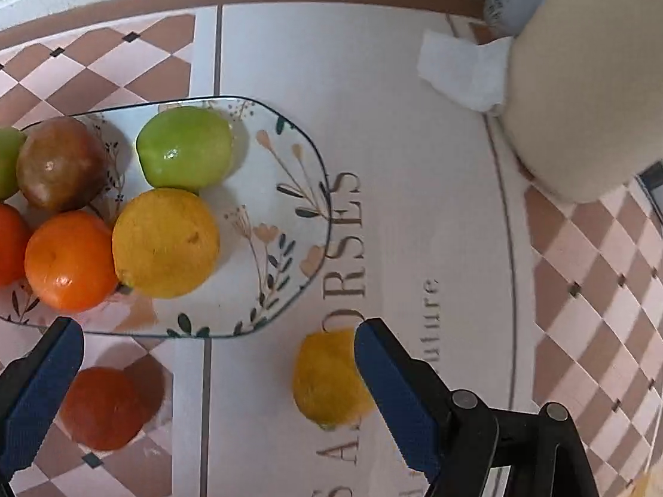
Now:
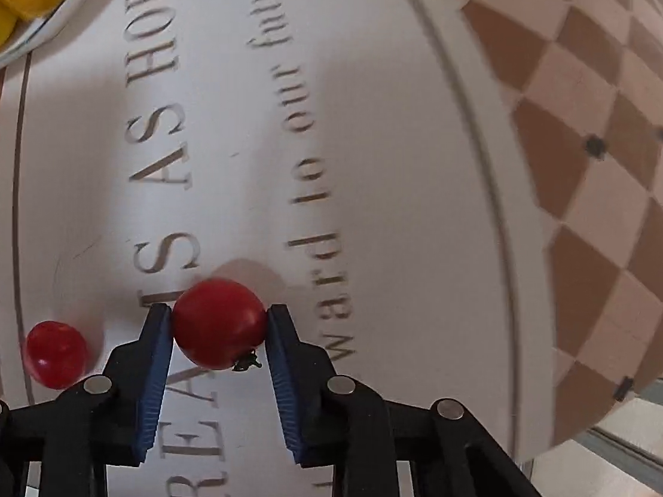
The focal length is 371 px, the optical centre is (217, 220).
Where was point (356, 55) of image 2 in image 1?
[469, 387]
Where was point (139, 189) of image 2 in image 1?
[322, 459]
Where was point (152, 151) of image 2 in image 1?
[335, 438]
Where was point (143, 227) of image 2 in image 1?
[320, 481]
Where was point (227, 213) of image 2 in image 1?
[373, 478]
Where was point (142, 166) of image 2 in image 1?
[326, 446]
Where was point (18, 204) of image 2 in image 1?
[207, 446]
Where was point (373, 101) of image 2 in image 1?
hidden
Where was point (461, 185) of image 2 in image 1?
hidden
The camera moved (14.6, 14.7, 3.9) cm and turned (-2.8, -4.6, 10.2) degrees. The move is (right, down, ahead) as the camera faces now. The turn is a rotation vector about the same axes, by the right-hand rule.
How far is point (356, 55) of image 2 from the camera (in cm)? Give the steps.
In image 1: (469, 387)
Lens distortion: too large to triangulate
Estimated depth ≈ 14.5 cm
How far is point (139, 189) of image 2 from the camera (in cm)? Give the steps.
In image 1: (322, 459)
Lens distortion: too large to triangulate
Estimated depth ≈ 16.1 cm
